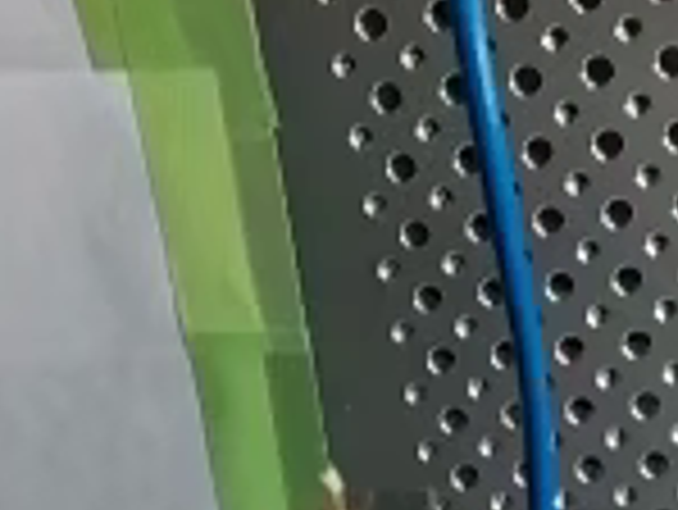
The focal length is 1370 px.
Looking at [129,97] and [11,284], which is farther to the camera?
[11,284]

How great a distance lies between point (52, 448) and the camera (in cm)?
47.6

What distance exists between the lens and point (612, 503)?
1.360 ft

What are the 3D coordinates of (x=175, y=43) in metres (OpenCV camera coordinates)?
(-0.045, -0.059, 0.405)

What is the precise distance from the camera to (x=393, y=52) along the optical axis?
38.6 centimetres

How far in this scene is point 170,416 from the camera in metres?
0.453

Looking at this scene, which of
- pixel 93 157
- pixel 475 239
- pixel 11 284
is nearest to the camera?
pixel 475 239

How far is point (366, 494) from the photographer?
439mm

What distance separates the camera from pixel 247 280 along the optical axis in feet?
1.391

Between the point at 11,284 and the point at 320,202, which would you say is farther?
the point at 11,284

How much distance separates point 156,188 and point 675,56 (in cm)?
15.8

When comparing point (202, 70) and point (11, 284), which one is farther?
point (11, 284)

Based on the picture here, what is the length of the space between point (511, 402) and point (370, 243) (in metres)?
0.064

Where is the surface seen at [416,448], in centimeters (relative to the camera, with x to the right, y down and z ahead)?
(2.4, 6.0, 42.7)

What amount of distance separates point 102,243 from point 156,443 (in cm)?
6.9

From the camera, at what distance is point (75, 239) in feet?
1.445

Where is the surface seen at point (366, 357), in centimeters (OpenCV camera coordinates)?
(0.8, 3.1, 42.1)

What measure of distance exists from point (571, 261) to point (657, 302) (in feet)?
0.091

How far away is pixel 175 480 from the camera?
462 millimetres

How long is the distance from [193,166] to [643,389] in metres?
0.147

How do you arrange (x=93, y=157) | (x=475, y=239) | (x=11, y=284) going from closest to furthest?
(x=475, y=239), (x=93, y=157), (x=11, y=284)

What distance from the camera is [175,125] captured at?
414mm

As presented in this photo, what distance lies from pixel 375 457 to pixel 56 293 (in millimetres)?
112
